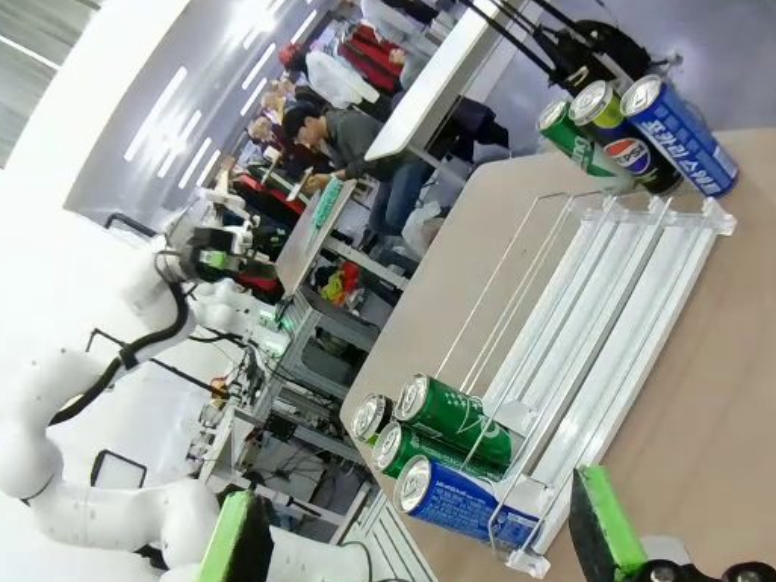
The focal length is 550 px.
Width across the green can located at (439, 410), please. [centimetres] roughly 5.1cm
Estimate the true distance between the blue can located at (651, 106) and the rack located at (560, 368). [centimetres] 28.3cm or so.
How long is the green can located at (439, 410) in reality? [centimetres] About 12.8cm, I think.
